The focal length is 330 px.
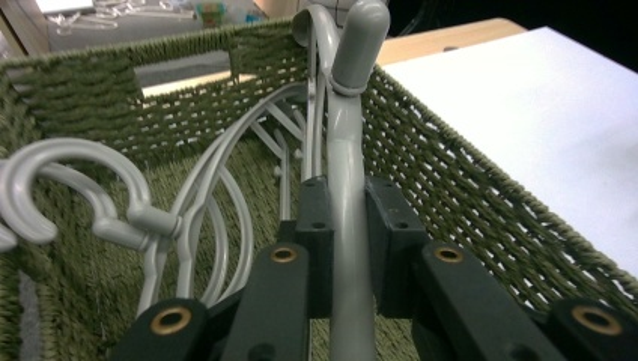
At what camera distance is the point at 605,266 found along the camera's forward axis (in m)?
0.166

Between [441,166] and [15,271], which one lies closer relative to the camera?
[15,271]

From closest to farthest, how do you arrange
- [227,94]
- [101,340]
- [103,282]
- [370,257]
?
1. [370,257]
2. [101,340]
3. [103,282]
4. [227,94]

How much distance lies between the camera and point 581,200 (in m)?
0.366

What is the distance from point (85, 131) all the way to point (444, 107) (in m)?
0.417

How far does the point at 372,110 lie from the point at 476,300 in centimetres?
24.1

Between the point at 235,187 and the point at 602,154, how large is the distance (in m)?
0.475

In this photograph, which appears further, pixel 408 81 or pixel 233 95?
pixel 408 81

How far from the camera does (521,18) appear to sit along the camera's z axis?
1215mm

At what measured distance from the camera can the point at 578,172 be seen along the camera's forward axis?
39.7cm

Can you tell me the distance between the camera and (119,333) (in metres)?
0.222

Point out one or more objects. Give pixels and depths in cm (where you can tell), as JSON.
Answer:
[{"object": "green woven basket", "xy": [467, 196], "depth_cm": 22.5}, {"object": "grey plastic hanger", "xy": [346, 187]}]

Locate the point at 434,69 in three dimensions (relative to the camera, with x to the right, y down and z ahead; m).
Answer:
(0.182, -0.176, 0.516)

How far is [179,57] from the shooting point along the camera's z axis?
268mm

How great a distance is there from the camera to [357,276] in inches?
3.49

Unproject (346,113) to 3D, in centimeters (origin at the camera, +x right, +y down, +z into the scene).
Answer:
(1.1, -2.8, 13.6)

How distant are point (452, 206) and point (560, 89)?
0.439 meters

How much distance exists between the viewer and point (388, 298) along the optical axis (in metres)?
0.079
